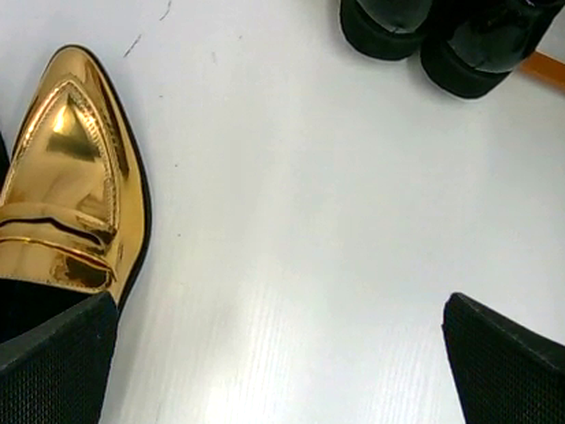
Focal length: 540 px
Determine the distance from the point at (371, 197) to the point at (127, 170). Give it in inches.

Around 7.7 inches.

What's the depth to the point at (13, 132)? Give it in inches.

Around 16.1 inches.

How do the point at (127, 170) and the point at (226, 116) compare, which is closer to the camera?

The point at (127, 170).

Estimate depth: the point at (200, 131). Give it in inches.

Around 17.1 inches.

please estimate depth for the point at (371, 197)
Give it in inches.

Around 17.6 inches.

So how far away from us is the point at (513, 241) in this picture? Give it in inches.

Around 18.2 inches.

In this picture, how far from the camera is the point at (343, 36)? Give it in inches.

Around 18.5 inches.

